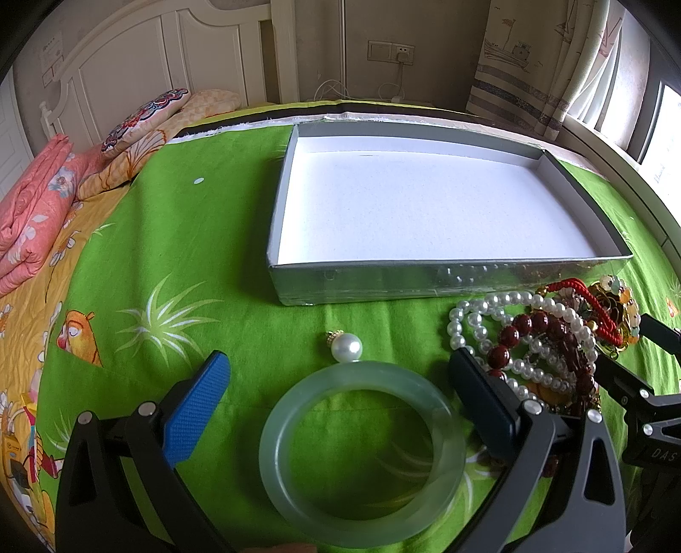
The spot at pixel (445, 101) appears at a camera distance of 32.6 inches.
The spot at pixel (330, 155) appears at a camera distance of 8.6 inches.
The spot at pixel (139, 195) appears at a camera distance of 7.7 inches.
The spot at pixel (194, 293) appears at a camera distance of 5.3 inches.
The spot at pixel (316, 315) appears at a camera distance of 5.0 inches.
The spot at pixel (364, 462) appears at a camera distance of 3.4 inches.
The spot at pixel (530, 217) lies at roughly 7.0 inches from the camera.
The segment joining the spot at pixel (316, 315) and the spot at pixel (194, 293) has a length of 2.9 inches.
